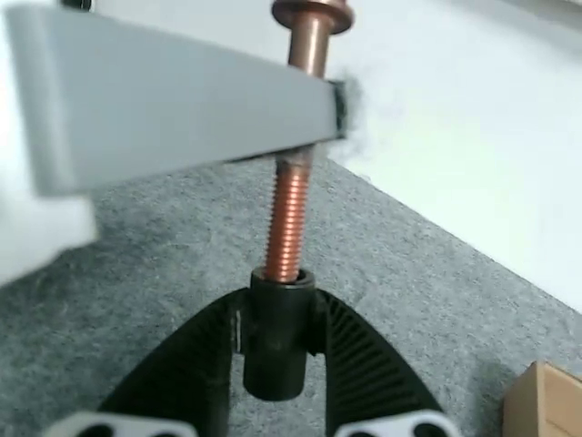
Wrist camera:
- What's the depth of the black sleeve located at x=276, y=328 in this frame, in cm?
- Close to 11.6 cm.
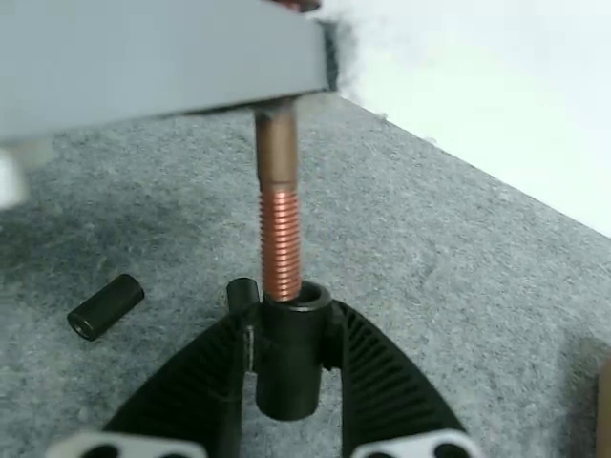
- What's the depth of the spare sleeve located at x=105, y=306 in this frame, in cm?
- Close to 21.6 cm.
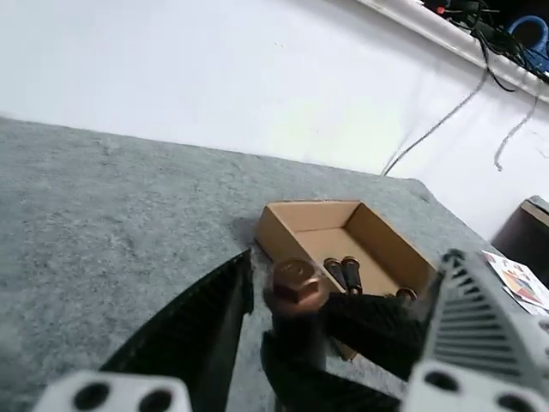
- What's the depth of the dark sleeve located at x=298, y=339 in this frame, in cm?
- Close to 11.4 cm.
